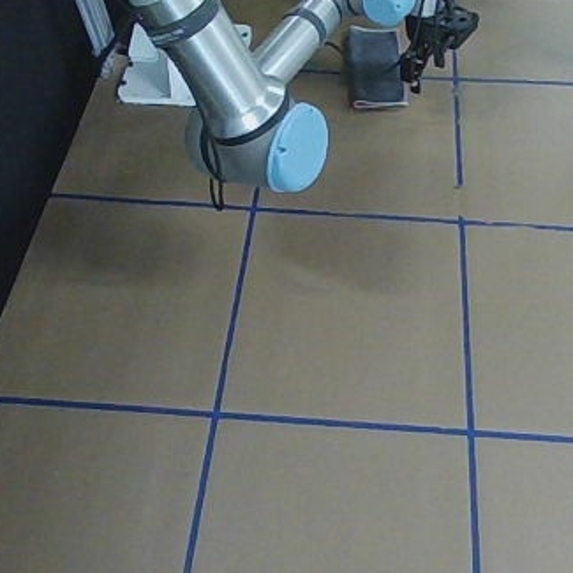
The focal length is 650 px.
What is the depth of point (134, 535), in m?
0.92
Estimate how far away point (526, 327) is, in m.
1.11
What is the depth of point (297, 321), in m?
1.11
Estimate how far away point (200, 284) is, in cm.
115.4
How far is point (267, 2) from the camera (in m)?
1.61
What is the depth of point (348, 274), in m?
1.17
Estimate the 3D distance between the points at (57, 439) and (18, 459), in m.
0.06
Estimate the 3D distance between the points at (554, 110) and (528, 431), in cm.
72.2
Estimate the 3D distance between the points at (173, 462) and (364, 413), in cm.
29.8
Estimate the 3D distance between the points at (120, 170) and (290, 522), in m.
0.75
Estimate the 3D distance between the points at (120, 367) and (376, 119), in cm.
71.6
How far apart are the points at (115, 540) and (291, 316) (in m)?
0.42
